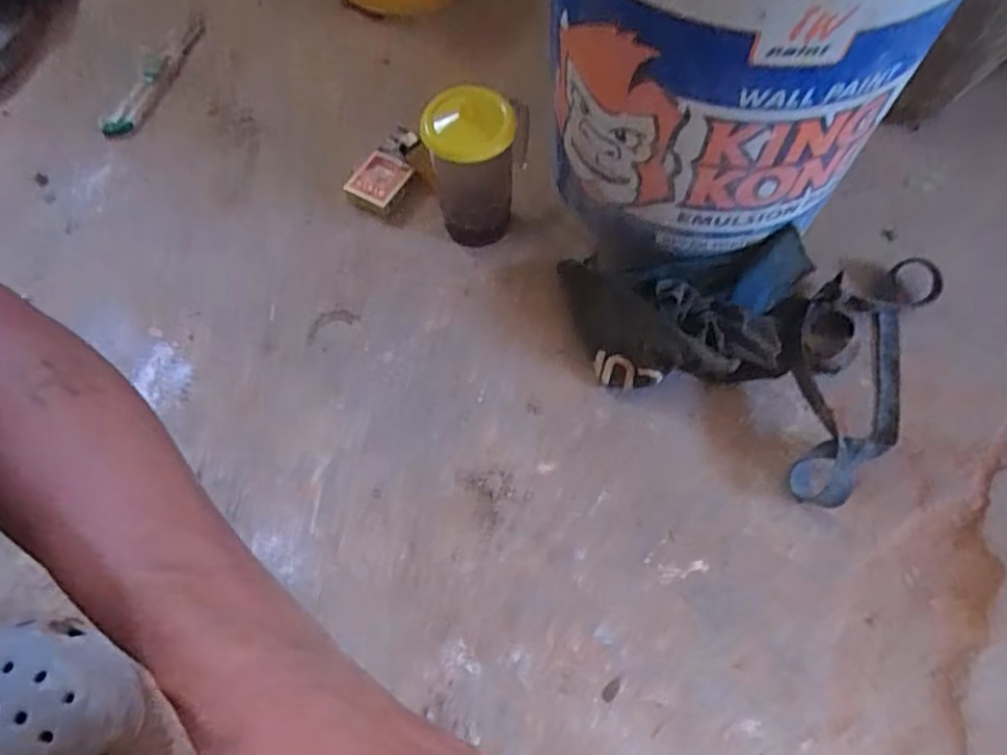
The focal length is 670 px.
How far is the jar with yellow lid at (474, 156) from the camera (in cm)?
60.7
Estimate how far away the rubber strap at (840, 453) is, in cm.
57.0
